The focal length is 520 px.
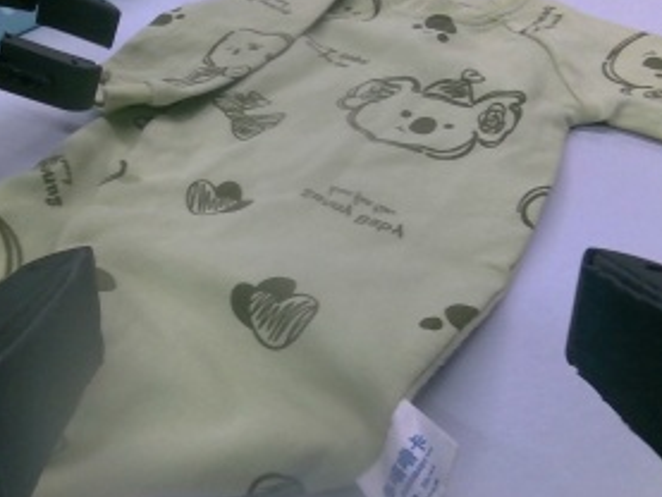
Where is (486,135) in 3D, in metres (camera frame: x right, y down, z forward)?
(0.073, -0.054, 0.250)

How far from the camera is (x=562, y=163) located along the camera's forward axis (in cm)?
23.6

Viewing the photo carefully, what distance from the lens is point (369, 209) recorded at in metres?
0.22

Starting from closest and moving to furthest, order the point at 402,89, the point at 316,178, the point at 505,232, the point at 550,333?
the point at 550,333
the point at 505,232
the point at 316,178
the point at 402,89

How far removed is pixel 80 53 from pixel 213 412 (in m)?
0.32

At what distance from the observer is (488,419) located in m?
0.16

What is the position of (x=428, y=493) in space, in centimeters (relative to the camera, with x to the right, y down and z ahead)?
(2.3, 5.7, 12.5)

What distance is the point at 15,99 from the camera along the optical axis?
31.7 centimetres

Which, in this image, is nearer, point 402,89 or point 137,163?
point 137,163

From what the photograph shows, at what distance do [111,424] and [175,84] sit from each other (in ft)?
0.66

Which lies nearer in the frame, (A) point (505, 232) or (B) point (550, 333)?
(B) point (550, 333)

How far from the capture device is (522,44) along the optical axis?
0.988ft

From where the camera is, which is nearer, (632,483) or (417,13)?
(632,483)

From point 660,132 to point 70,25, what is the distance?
0.962 feet

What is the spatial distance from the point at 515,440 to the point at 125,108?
239 millimetres

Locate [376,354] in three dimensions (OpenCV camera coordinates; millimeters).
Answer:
(13, 31, 155)

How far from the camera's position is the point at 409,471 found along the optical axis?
5.04 inches

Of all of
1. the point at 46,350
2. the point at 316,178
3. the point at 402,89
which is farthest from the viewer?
the point at 402,89

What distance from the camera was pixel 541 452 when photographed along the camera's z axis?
0.493ft

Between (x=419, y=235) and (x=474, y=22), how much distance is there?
7.44 inches

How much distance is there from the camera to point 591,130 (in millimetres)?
252

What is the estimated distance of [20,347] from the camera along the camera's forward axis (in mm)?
62

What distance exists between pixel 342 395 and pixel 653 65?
258mm
